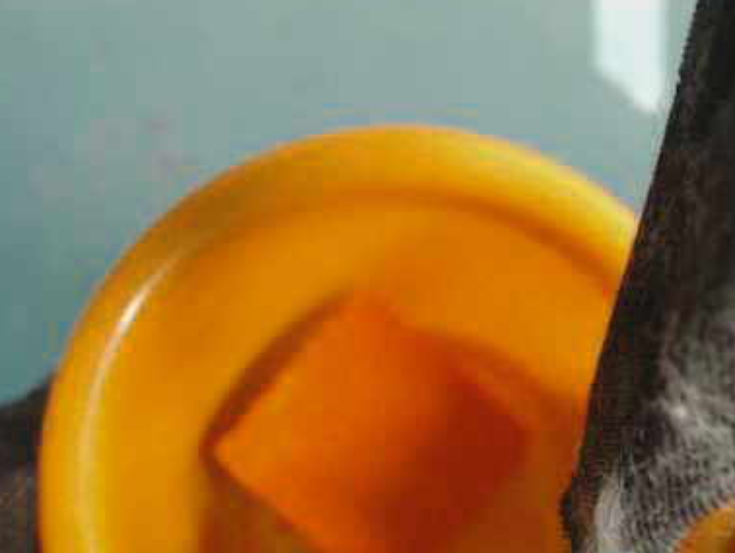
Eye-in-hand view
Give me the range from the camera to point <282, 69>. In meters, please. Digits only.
0.212
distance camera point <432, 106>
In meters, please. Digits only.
0.214
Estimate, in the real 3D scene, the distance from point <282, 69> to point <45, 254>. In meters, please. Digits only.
0.050
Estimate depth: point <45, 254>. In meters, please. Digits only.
0.202
